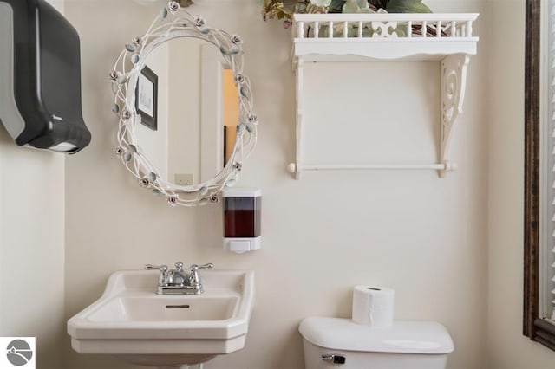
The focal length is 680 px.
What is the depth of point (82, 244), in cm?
220.2
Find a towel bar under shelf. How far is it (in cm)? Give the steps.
Position in the image: (368, 166)
Opposite edges: (287, 168), (455, 166)
Size in the image = sqrt((455 - 287)^2 + (168 - 166)^2) = 168 px
True size: about 53.1 cm
Depth = focal length * true size / size in the image = 680 * 53.1 / 168 = 214.9 cm
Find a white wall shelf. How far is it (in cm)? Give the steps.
Position in the image: (388, 48)
Opposite edges: (292, 58), (467, 65)
Size in the image = sqrt((467 - 292)^2 + (65 - 58)^2) = 175 px
True size: about 51.4 cm
Depth = focal length * true size / size in the image = 680 * 51.4 / 175 = 199.7 cm
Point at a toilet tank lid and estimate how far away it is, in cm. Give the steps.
Position in the image: (377, 337)
Opposite edges: (299, 330), (452, 340)
Size in the image = sqrt((452 - 299)^2 + (340 - 330)^2) = 153 px
True size: about 46.3 cm
Depth = focal length * true size / size in the image = 680 * 46.3 / 153 = 205.8 cm
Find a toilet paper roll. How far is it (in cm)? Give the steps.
Position in the image: (373, 306)
Opposite edges: (353, 290), (392, 321)
Size in the image = sqrt((392 - 353)^2 + (321 - 290)^2) = 50 px
True size: about 15.5 cm
Depth = focal length * true size / size in the image = 680 * 15.5 / 50 = 210.8 cm
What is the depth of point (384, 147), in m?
2.172
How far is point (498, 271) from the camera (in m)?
2.123
